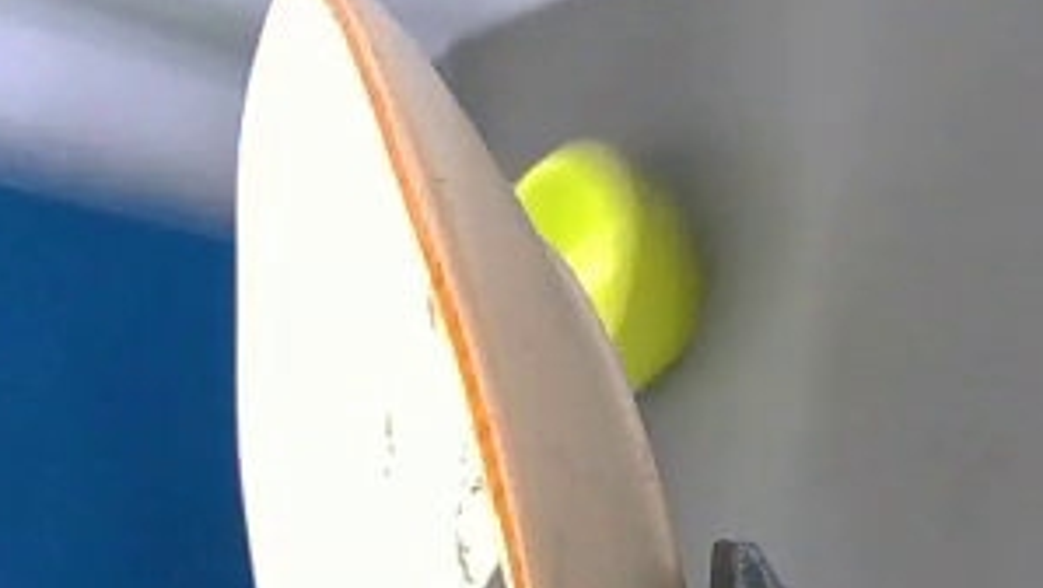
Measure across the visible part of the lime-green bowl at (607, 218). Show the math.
Physical span ≈ 9.1 cm
Edges: (565, 149), (684, 347)
Span in the image = sqrt((684 - 565)^2 + (347 - 149)^2) = 231 px
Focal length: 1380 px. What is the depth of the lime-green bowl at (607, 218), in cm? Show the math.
Distance from the camera = focal length * physical span / span in the image = 1380 * 9.1 / 231 = 54.4 cm
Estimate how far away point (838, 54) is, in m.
0.507
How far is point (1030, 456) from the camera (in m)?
0.410
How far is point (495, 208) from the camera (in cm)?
12.6
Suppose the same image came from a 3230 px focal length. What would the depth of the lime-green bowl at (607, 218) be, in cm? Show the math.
Distance from the camera = focal length * physical span / span in the image = 3230 * 9.1 / 231 = 127.2 cm
